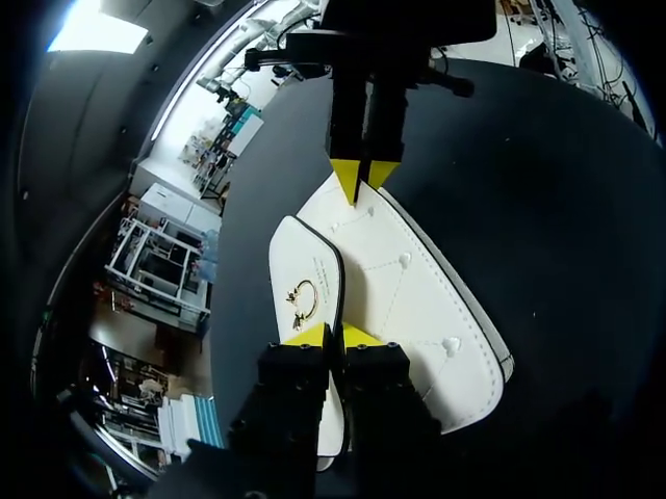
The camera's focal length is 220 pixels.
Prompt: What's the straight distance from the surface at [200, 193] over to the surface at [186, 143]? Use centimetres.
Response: 145 cm

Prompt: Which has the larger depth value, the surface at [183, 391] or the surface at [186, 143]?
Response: the surface at [186, 143]

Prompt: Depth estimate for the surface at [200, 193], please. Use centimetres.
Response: 474 cm

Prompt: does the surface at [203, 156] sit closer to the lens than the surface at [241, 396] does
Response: no

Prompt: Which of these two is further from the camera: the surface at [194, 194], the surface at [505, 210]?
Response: the surface at [194, 194]

